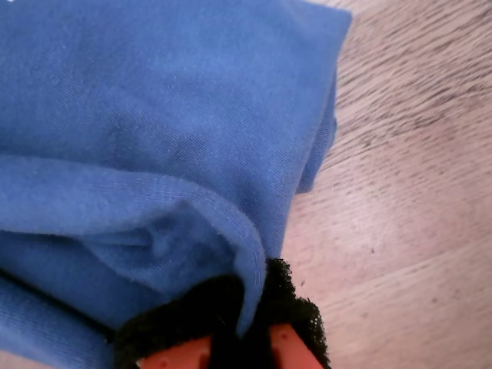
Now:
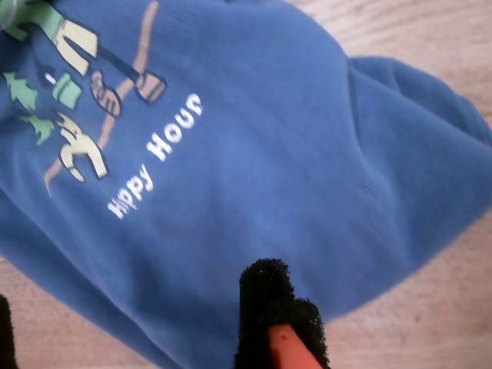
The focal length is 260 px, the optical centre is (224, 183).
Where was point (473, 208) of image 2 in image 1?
[304, 153]
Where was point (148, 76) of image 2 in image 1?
out of view
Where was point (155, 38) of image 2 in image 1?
out of view
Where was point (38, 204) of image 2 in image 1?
out of view
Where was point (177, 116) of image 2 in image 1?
out of view
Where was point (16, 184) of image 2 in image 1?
out of view
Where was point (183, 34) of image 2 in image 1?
out of view
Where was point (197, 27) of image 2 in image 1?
out of view
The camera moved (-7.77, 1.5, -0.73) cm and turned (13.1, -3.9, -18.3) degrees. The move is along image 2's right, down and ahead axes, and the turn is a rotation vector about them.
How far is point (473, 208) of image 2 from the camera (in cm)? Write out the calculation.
Match in image 1: (304, 153)
Lens distortion: small
Without the rotation = (304, 153) rotated by (-13.1, 3.9, 18.3) degrees = (321, 242)
Parallax in x = 321 - 473 = -152 px
Pixels from centre = 321 - 224 = 97 px
Depth = (focal length * move right - pixels from centre * move ahead) / parallax = (260 * (-7.77) - 97 * (-0.73)) / (-152) = (-2020.2 - (-70.81)) / (-152) = -1949.39 / (-152) = 12.8 cm
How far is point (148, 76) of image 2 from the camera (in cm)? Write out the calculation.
Match in image 1: out of view, so can't triangulate
Depth ~ 14.6 cm
